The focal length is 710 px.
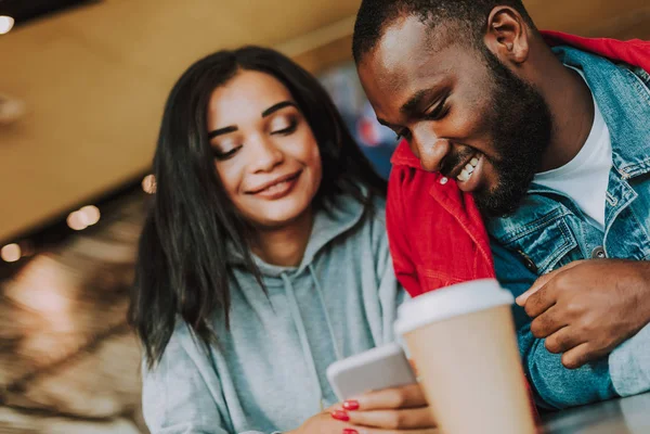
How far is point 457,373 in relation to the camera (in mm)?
645

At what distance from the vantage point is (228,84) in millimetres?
1586

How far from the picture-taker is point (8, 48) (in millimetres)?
2375

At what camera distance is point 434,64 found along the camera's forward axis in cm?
113

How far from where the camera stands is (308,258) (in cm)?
159

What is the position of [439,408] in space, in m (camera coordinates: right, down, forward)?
(0.11, 0.18, 0.68)

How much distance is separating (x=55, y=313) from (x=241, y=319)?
104 centimetres

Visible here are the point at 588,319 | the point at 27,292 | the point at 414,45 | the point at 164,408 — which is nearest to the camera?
the point at 588,319

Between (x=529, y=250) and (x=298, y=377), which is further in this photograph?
(x=298, y=377)

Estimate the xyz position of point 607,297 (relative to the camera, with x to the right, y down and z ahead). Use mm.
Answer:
(356, 102, 896)

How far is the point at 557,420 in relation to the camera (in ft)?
3.03

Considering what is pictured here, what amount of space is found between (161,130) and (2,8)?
869 mm

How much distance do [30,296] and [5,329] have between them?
15cm

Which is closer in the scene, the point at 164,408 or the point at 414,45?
the point at 414,45

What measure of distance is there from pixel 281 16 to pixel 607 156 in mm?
1911

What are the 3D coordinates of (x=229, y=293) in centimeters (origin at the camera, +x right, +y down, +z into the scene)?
(-20, 16, 151)

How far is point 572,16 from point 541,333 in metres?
2.29

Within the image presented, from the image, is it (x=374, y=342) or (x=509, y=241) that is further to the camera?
(x=374, y=342)

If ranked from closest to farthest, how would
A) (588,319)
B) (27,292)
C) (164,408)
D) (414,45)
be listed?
(588,319)
(414,45)
(164,408)
(27,292)

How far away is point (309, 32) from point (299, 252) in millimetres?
1571

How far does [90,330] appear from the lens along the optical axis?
2.28m

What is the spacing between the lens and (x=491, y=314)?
25.0 inches

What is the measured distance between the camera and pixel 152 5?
2562 millimetres
